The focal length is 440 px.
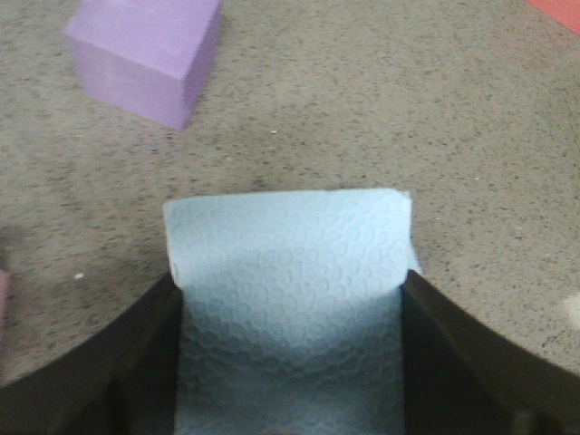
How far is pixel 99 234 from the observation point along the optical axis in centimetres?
24.2

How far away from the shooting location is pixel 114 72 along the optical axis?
0.744 ft

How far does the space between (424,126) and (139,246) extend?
0.21 metres

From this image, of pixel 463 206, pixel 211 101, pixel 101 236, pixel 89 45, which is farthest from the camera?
pixel 463 206

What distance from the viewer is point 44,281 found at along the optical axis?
230 millimetres

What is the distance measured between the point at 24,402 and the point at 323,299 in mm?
61

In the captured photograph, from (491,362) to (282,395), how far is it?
0.158ft

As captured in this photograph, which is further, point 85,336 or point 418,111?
point 418,111

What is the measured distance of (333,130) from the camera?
0.973 ft

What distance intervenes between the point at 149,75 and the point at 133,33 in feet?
0.07

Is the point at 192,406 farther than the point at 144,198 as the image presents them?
No

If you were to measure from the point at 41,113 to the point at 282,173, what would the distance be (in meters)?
0.14

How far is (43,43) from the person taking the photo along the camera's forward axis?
265 millimetres

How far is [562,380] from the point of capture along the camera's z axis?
0.225ft

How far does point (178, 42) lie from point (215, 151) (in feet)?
0.23

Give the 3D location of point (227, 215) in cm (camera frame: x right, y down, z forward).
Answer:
(-1.5, 0.4, 10.4)

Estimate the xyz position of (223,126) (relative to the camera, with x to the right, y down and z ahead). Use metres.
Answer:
(-0.042, -0.044, 0.278)

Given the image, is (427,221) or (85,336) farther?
(427,221)

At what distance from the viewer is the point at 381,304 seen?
105 mm

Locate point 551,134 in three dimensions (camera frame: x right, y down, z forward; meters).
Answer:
(0.198, -0.048, 0.340)

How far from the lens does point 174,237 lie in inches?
4.07

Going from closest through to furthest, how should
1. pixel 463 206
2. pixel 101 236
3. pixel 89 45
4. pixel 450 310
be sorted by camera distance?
pixel 450 310 < pixel 89 45 < pixel 101 236 < pixel 463 206

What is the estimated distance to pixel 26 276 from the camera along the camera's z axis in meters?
0.23
